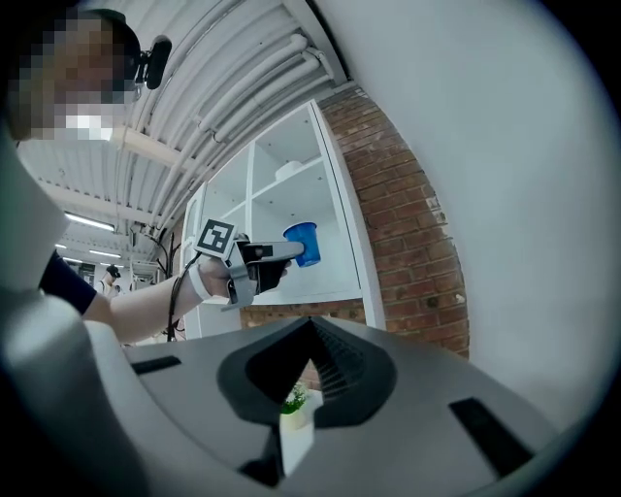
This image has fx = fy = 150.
Input: Tell me the distance between the camera and point (x=397, y=162).
Output: roughly 54.7 cm
Input: How far apart, point to point, are point (x=293, y=217) and point (x=296, y=285)?
Output: roughly 28.0 cm
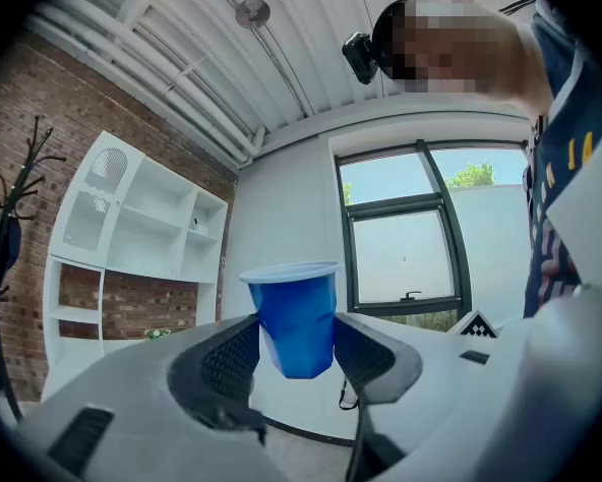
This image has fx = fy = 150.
Input: Tell me the distance between the camera and point (x=260, y=123).
Output: roughly 147.1 cm
Input: How far apart, point to point, are point (x=343, y=194) and point (x=414, y=182)?
Output: roughly 71.3 cm
